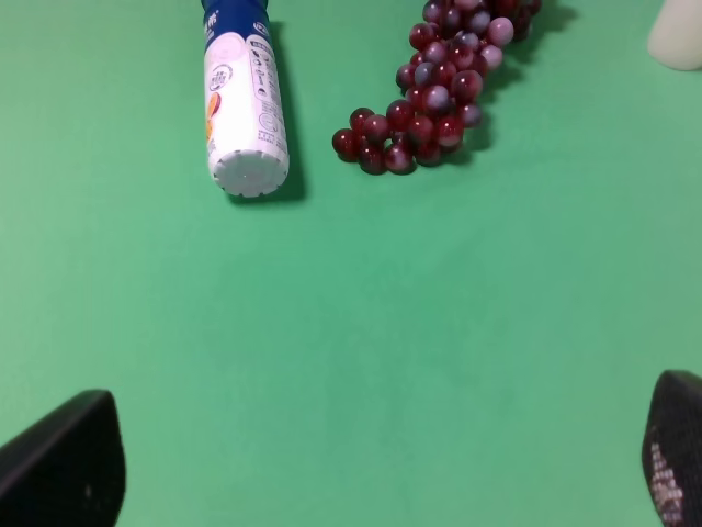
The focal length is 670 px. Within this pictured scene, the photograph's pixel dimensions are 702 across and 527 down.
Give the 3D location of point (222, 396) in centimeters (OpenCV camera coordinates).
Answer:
(-6.4, 7.0, 34.4)

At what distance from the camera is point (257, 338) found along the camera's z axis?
36.6 cm

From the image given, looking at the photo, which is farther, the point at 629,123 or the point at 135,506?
the point at 629,123

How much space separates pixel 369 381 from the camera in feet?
1.150

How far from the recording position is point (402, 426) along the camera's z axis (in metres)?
0.335

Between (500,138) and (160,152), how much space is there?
23.6 centimetres

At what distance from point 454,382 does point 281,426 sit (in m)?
0.093

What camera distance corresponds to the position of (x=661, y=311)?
1.250 ft

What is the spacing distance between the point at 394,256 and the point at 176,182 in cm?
15.3

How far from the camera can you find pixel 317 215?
423mm

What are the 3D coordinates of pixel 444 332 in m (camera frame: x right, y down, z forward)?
(0.054, 0.040, 0.371)

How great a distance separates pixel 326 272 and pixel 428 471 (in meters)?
0.130

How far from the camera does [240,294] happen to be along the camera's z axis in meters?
0.384

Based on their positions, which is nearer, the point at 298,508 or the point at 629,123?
the point at 298,508

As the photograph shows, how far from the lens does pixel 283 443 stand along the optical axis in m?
0.329

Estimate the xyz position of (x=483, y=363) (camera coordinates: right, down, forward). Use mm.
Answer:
(73, 55, 358)

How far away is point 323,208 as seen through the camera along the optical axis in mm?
428

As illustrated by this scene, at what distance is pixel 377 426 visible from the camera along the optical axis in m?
0.335

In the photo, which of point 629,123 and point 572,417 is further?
point 629,123

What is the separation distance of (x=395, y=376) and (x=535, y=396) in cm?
7.3

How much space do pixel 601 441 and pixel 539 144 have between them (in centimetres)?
21.9
